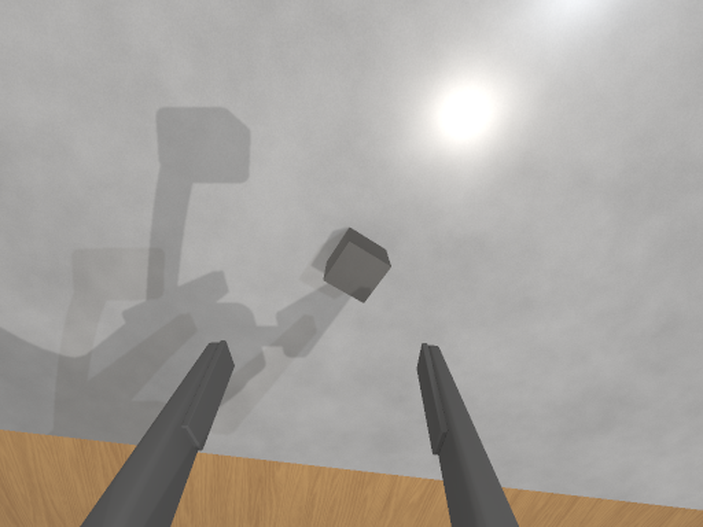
Q1. Which way, and how far, should the hand shift sideways to be centered on the cube located at (357, 265)?
A1. Right: 12 millimeters

Q2. Along the approach direction, how far is the cube located at (357, 265) past the fingertips?
A) 102 millimeters B) 26 millimeters C) 51 millimeters
A2. C

Q3. how much to nudge the hand left or right for the surface at (133, 317)
A) left: 125 millimeters B) right: 125 millimeters
A3. A

Q4. Is the surface at (416, 131) leftward or rightward of the gripper?
A) left B) right
A4. B

Q5. How far laterally do the gripper fingers have to travel to be aligned with the surface at (159, 210)?
A) right: 93 millimeters B) left: 93 millimeters
A5. B

Q6. How far must the jaws travel forward to reach the level of the surface at (133, 317)?
A) 40 millimeters B) 62 millimeters
A6. B

